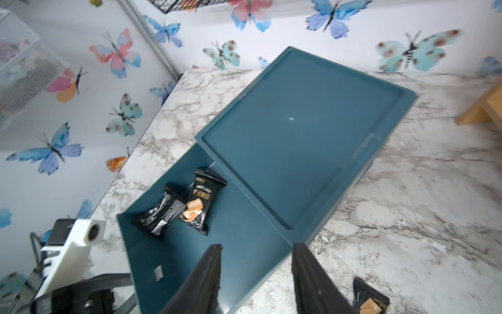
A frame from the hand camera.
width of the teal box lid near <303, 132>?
around 199 mm
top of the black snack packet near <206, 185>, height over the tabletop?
around 173 mm
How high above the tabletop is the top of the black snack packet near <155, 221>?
around 183 mm
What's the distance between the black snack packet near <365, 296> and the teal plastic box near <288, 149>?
around 275 mm
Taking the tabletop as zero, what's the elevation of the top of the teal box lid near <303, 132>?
around 226 mm
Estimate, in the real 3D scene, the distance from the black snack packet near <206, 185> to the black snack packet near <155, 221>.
around 90 mm
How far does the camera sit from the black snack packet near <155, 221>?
around 262 mm
